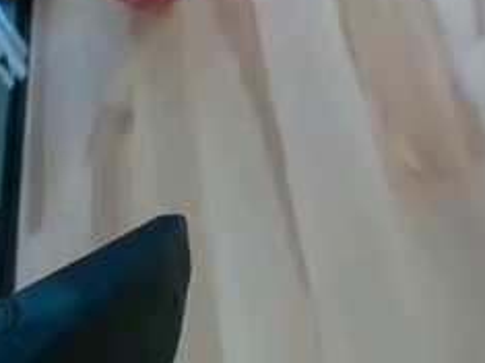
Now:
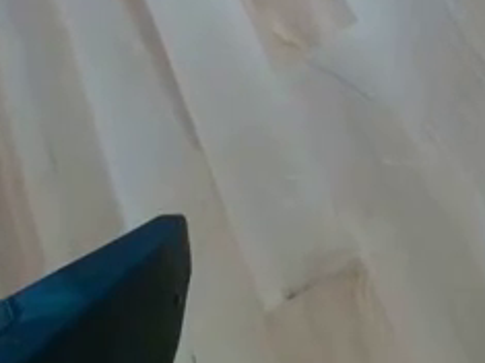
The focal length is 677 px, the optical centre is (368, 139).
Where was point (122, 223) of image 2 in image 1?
[223, 357]
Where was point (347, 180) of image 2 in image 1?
[465, 361]
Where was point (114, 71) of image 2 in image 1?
[235, 179]
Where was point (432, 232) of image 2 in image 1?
out of view
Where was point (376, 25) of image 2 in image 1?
out of view
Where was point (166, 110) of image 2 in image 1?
[279, 233]
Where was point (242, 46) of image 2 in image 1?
[364, 170]
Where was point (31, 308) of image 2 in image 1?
on the gripper
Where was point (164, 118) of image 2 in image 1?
[276, 242]
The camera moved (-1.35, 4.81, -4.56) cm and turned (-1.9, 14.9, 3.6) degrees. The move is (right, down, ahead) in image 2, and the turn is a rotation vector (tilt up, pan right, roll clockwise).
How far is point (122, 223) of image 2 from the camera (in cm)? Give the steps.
Same point in image 1: (223, 357)
Lens distortion: small
Without the rotation = (223, 357) rotated by (1.9, -14.9, -3.6) degrees = (41, 367)
Parallax in y = 367 - 223 = 144 px
Pixels from centre = 367 - 139 = 228 px
Depth = (focal length * move down - pixels from centre * move ahead) / parallax = (677 * 4.81 - 228 * (-4.56)) / 144 = (3256.37 - (-1039.68)) / 144 = 4296.05 / 144 = 29.8 cm
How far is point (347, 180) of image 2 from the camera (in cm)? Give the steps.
Same point in image 1: (465, 361)
Lens distortion: small
Without the rotation = (465, 361) rotated by (1.9, -14.9, -3.6) degrees = (301, 334)
Parallax in y = 334 - 180 = 154 px
Pixels from centre = 334 - 139 = 195 px
Depth = (focal length * move down - pixels from centre * move ahead) / parallax = (677 * 4.81 - 195 * (-4.56)) / 154 = (3256.37 - (-889.2)) / 154 = 4145.57 / 154 = 26.9 cm
